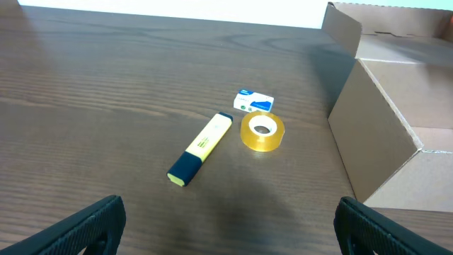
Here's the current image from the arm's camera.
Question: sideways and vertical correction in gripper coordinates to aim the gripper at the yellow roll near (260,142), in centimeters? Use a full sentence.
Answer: To line the gripper up with the yellow roll near (260,142) in its own frame, it should move 3.9cm to the right and 6.7cm down.

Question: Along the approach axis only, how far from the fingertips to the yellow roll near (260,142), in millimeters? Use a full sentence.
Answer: The fingertips would draw even with the yellow roll near (260,142) after a forward move of 174mm.

